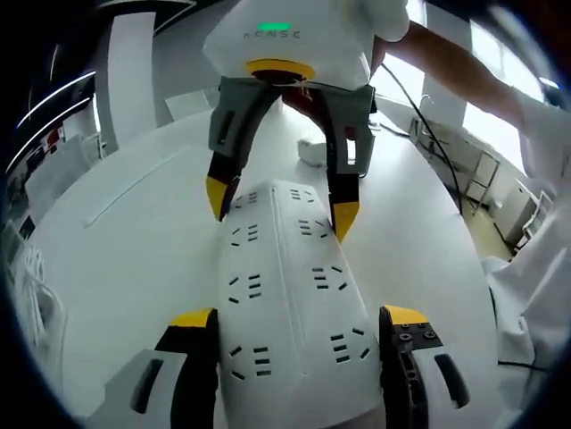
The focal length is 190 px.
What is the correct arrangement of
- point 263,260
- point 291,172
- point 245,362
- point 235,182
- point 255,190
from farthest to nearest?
point 291,172
point 255,190
point 235,182
point 263,260
point 245,362

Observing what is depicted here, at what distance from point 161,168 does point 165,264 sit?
26.6 centimetres

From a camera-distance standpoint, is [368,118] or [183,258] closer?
[368,118]

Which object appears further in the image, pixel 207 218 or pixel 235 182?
pixel 207 218

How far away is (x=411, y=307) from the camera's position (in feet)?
0.400

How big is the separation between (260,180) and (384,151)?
317 mm

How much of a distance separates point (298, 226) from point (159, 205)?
0.676 feet

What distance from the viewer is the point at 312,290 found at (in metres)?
0.103

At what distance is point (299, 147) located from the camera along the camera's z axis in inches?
11.70

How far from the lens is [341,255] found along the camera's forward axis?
0.422 ft

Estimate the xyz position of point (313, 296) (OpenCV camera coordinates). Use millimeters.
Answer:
(11, 42, 100)

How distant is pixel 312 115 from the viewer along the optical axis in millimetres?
122

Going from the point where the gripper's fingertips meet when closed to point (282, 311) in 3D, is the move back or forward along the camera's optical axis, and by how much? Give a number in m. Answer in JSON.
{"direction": "back", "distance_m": 0.033}

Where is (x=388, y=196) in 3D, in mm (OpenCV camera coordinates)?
(136, -36, 244)

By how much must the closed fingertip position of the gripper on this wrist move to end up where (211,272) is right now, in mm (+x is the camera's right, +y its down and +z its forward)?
(-67, -7, 22)

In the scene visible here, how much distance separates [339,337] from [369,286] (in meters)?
0.071

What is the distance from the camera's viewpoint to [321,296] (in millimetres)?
101

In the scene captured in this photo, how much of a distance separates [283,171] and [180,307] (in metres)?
0.232

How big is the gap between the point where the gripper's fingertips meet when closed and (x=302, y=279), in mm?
25

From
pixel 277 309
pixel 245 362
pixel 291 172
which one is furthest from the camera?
pixel 291 172

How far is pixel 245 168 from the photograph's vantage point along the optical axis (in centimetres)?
29.0

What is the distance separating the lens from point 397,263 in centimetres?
15.7

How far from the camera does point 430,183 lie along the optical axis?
0.290m

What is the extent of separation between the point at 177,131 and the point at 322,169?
2.013 feet

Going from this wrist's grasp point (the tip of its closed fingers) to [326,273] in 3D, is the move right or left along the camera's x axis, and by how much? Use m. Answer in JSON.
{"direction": "right", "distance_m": 0.023}

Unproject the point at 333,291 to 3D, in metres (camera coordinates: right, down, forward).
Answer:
(0.023, 0.041, 0.104)
